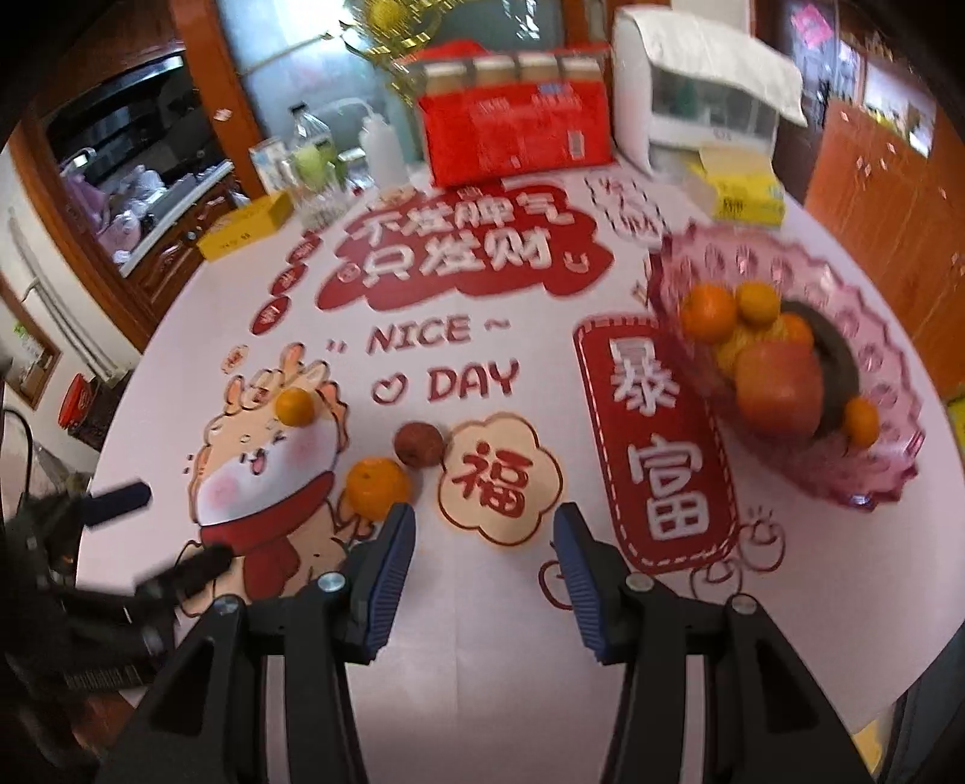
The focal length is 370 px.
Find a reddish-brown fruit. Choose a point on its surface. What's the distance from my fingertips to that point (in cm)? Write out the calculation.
Where the fingertips would meet: pixel (486, 516), depth ≈ 12.9 cm
Reddish-brown fruit: pixel (420, 445), depth ≈ 22.7 cm
Ahead = object depth − fingertip depth = 22.7 − 12.9 = 9.8 cm
Right of the fingertips ≈ -4.0 cm
Down from the fingertips ≈ -1.8 cm
Straight-line distance = √(ahead² + right² + down²) = √(9.8² + (-4.0)² + (-1.8)²) = 10.7 cm
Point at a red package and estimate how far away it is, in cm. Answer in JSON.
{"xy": [513, 132], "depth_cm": 39.6}
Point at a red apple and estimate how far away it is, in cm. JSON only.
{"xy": [778, 386], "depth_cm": 15.3}
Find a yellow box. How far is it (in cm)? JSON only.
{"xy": [244, 225], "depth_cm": 47.2}
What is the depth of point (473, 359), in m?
0.29
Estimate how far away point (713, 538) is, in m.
0.19
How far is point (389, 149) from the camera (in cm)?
45.9
